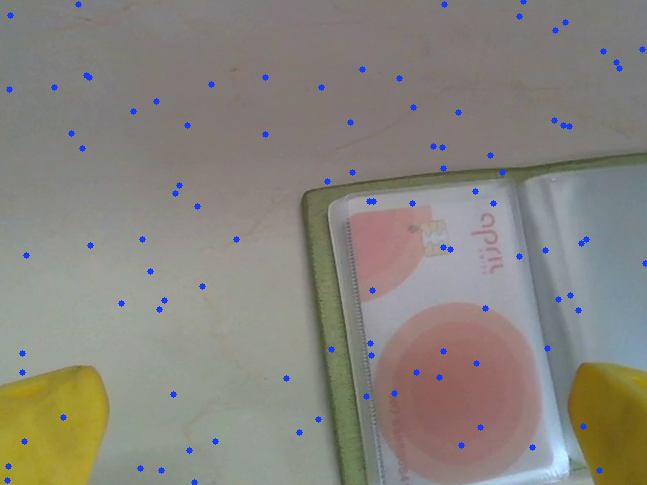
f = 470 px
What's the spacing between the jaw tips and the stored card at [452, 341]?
about 0.065 m
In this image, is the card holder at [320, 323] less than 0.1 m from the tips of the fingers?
yep
